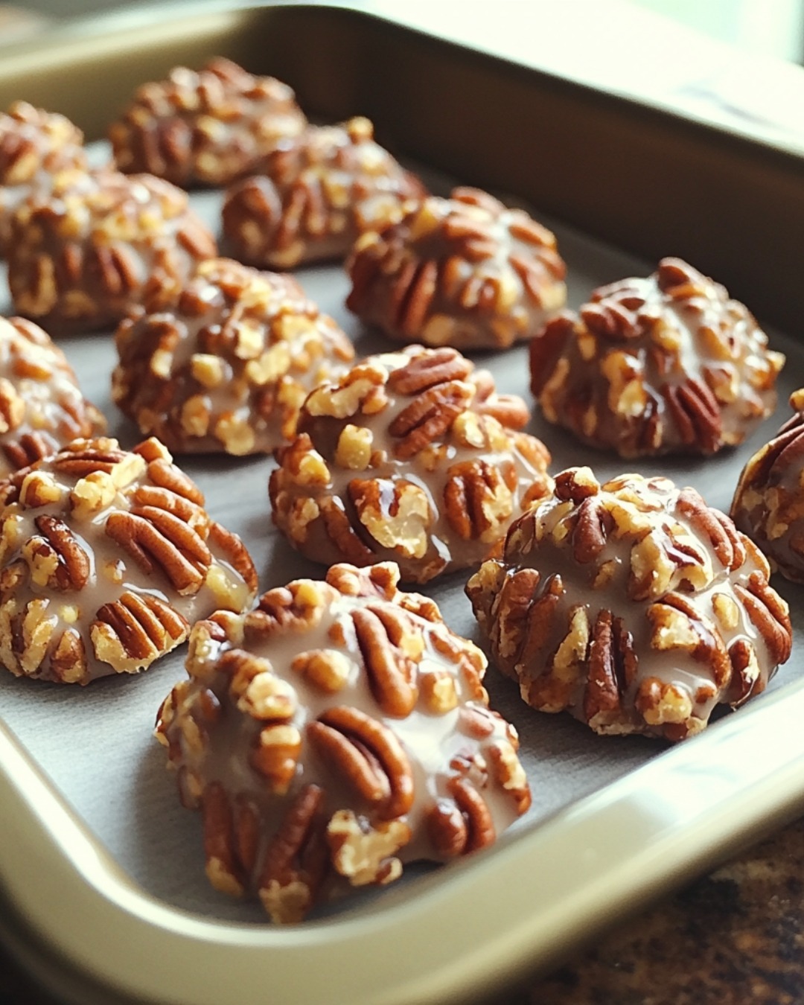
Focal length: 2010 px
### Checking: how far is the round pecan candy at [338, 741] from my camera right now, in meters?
0.307 m

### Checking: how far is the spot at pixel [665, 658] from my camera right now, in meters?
0.344 m

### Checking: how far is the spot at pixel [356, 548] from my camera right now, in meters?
0.389 m

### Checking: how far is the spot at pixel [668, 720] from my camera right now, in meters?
0.341 m

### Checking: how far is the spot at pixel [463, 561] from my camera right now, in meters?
0.394 m

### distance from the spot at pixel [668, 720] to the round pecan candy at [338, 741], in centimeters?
6.4 cm

